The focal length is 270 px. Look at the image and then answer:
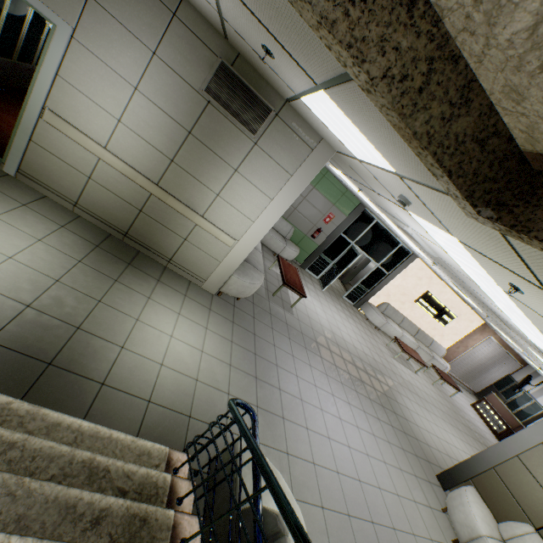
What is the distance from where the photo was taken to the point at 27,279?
9.82 ft

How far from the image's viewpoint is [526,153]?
4.18ft

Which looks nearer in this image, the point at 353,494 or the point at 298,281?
the point at 353,494

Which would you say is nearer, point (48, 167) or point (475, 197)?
point (475, 197)

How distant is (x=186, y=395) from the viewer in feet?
10.7

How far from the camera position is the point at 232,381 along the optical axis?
394cm

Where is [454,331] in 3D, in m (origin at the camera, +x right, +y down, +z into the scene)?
(9.03, 2.95, 13.41)

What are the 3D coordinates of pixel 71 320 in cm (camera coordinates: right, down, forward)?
(-220, 54, 299)

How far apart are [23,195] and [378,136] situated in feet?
15.3

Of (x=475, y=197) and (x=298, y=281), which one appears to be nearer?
(x=475, y=197)

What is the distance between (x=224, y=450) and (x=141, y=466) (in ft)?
2.36

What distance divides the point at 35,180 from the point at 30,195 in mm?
288

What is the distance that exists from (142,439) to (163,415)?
47 cm

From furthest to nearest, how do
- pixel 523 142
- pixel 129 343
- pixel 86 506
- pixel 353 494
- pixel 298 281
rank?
pixel 298 281 → pixel 353 494 → pixel 129 343 → pixel 86 506 → pixel 523 142

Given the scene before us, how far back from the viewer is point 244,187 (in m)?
4.34

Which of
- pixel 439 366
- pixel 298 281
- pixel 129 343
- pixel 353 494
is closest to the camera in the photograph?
pixel 129 343

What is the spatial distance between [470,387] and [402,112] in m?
19.7

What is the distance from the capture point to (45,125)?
3717 millimetres

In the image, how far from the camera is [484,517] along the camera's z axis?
466 centimetres

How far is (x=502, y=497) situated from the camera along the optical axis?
16.4ft

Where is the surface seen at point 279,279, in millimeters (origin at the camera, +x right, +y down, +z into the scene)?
(246, 246, 8273)

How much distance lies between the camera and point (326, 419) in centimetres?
477

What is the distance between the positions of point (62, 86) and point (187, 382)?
414 centimetres
